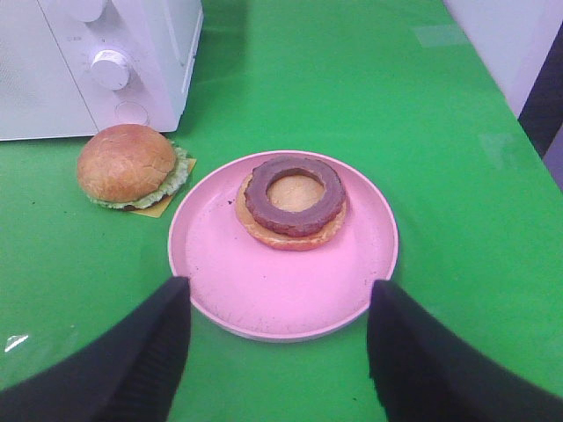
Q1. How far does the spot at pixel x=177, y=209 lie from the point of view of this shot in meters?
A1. 0.45 m.

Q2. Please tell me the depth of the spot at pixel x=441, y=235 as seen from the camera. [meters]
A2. 0.41 m.

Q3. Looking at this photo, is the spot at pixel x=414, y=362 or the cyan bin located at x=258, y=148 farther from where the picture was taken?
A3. Not in the image.

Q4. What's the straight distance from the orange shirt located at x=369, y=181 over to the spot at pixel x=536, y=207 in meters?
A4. Orange shirt not visible.

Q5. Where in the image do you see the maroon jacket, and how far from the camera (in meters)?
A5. Not in this picture.

